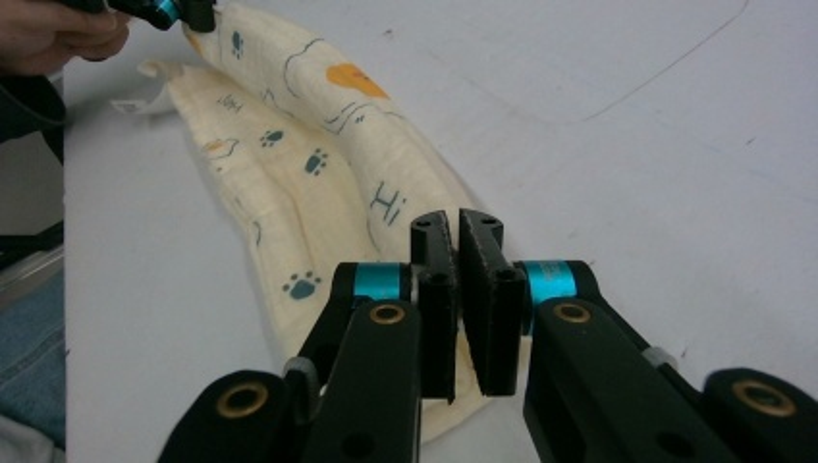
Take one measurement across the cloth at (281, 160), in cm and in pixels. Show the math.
Real size ≈ 10.7 cm
Endpoints: (225, 204), (378, 86)
Size in pixels = √((378 − 225)² + (204 − 86)²) = 193 px
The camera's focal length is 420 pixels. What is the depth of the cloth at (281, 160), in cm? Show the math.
Distance from the camera = focal length × real size ÷ size in pixels = 420 × 10.7 ÷ 193 = 23.3 cm
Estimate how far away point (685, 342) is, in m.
0.138
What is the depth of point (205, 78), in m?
0.315
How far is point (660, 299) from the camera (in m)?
0.147
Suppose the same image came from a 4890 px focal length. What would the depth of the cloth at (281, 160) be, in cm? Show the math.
Distance from the camera = focal length × real size ÷ size in pixels = 4890 × 10.7 ÷ 193 = 271.1 cm
